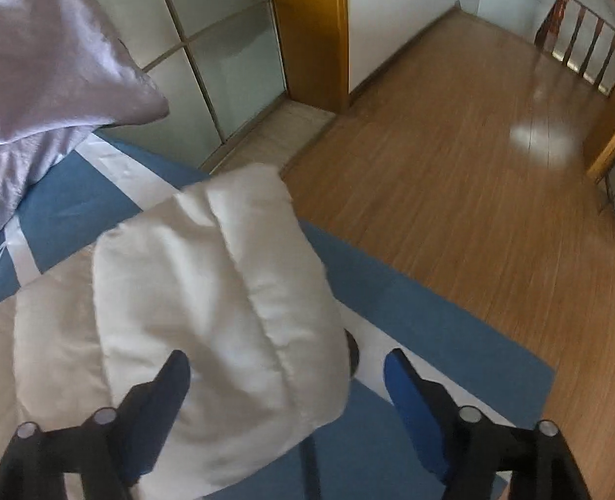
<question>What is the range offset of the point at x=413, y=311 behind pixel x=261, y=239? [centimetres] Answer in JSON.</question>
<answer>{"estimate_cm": 2.1}</answer>
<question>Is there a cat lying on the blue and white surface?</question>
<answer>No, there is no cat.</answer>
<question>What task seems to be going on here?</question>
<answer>The gripper seems to be handling or folding a padded cream-colored fabric item.</answer>
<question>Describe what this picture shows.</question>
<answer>A padded cream-colored fabric item lies on a blue surface with white stripes, with a lavender cloth item at the upper left, a wooden floor beyond, and dark gripper fingers at the bottom edge.</answer>
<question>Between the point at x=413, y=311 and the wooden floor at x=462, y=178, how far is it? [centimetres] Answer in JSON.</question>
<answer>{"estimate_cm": 112.4}</answer>
